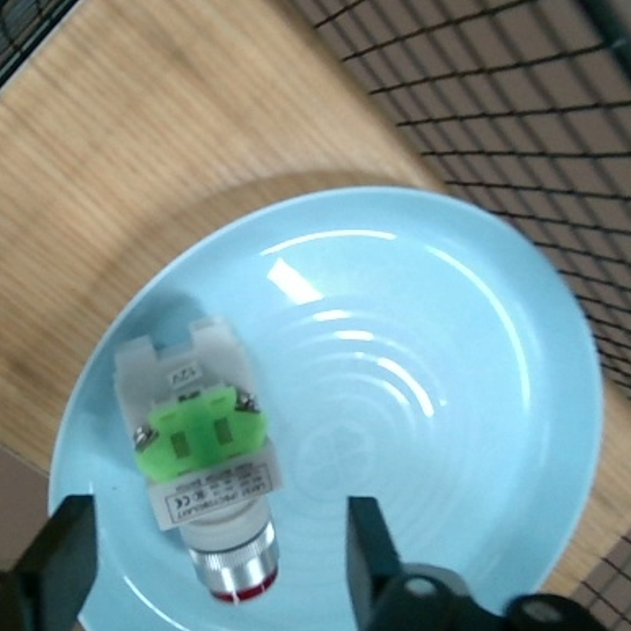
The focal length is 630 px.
Exercise: find the lateral displacement from the fingertips to the red button seen at [198, 455]. Measure in cm.

0.6 centimetres to the left

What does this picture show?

A glossy blue plate sits on a wood-grain surface beside black wire mesh, holding a white and green electrical component with a metal collar and a red end, while two black gripper fingers reach in from the bottom.

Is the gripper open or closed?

The gripper is open, with its two black fingers spread apart.

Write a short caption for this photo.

An electrical switch part lies on a shiny light blue plate beneath a robot gripper.

